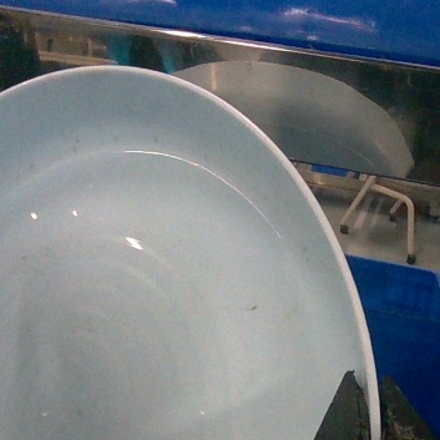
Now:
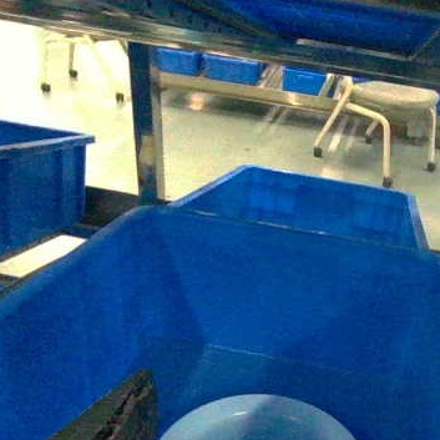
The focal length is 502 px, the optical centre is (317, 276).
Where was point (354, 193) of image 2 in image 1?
[385, 272]
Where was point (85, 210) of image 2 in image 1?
hidden
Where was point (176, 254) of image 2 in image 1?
hidden
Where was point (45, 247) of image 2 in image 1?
hidden
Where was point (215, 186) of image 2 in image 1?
hidden
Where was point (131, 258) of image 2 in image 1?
hidden
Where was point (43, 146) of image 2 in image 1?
hidden
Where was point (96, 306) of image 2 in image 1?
hidden
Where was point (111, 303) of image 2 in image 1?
hidden
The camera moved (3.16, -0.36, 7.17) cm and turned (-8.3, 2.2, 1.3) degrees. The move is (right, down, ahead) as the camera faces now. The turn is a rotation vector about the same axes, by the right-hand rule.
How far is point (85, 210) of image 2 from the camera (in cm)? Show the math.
Same point in image 1: hidden, so can't triangulate
Depth ≈ 102.8 cm
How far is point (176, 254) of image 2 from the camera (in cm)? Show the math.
Same point in image 1: hidden, so can't triangulate
Depth ≈ 54.7 cm
